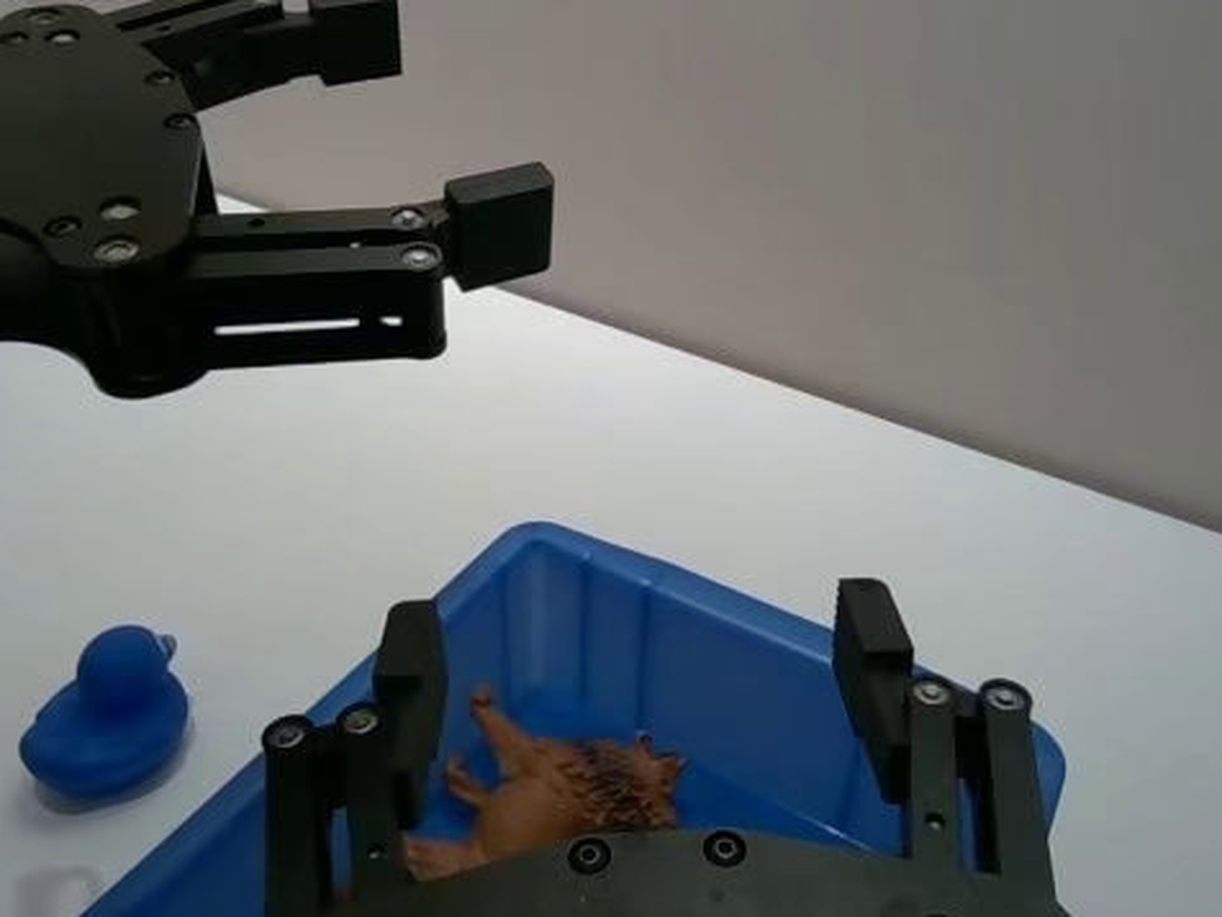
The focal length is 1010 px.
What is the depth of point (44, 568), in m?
0.424
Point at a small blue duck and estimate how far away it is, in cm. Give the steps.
Pixel: (103, 712)
Opposite edges: (66, 686), (172, 763)
Size in pixels = √((172 − 66)² + (763 − 686)²) = 131 px
Real size ≈ 4.3 cm
Distance = focal length × real size ÷ size in pixels = 1010 × 4.3 ÷ 131 = 33.2 cm
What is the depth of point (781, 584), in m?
0.424
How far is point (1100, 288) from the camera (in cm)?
45.5
